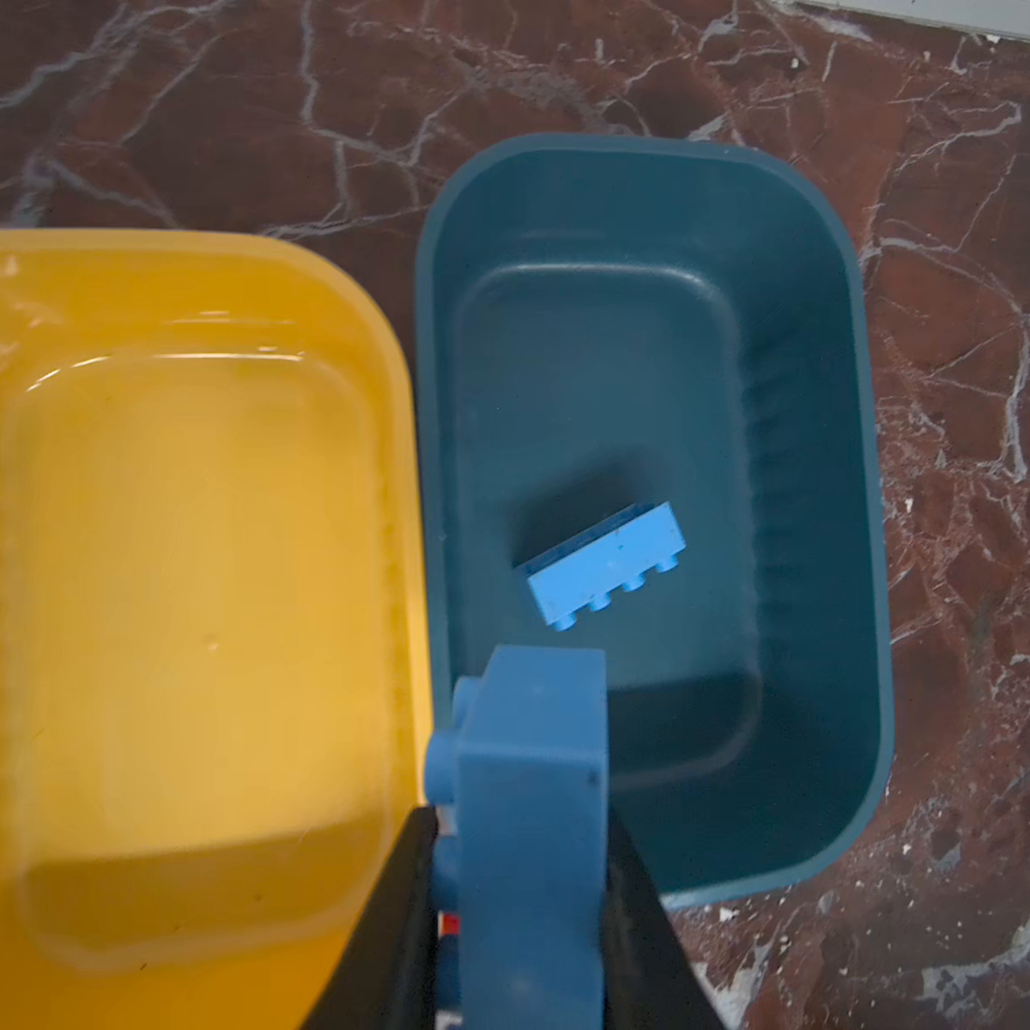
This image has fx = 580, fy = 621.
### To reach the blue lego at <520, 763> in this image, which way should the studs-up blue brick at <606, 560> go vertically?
Down

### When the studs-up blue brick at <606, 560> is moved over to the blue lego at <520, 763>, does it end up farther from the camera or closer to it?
Closer

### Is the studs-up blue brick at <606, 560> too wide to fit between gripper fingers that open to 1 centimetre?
Yep

